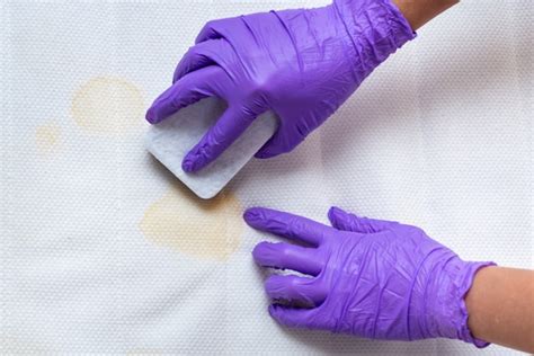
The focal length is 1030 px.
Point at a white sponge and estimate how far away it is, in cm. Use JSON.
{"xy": [189, 135], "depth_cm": 82.3}
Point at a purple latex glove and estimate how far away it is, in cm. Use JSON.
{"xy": [364, 277], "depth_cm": 79.8}
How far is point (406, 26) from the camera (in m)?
0.821
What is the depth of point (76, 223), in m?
0.819
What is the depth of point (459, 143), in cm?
87.2
